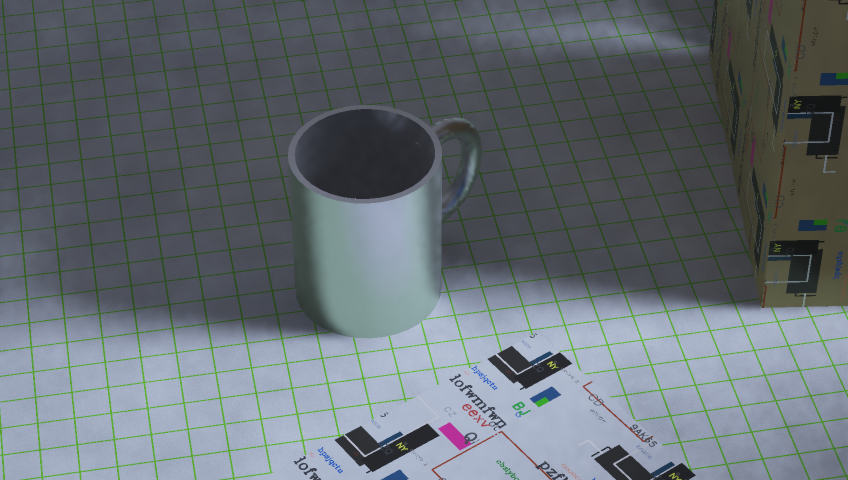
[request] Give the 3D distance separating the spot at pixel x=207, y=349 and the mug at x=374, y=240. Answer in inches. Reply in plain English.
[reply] Measured point to point, the spot at pixel x=207, y=349 and the mug at x=374, y=240 are 3.8 inches apart.
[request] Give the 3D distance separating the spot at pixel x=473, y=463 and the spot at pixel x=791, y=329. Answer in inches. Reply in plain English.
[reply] Measured point to point, the spot at pixel x=473, y=463 and the spot at pixel x=791, y=329 are 6.6 inches apart.
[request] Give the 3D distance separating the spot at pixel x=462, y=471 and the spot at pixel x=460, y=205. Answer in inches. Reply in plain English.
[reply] Measured point to point, the spot at pixel x=462, y=471 and the spot at pixel x=460, y=205 are 5.9 inches apart.
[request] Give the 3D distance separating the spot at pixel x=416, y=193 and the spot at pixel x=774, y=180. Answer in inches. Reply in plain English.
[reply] Measured point to point, the spot at pixel x=416, y=193 and the spot at pixel x=774, y=180 are 6.3 inches apart.
